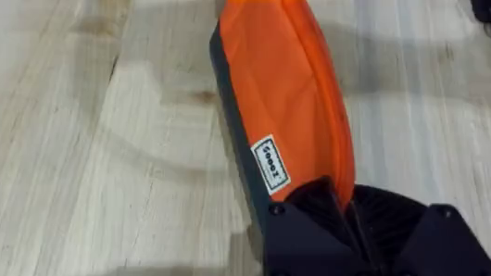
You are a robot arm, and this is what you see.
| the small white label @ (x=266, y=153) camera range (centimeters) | 21 |
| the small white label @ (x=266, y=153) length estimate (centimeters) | 3 |
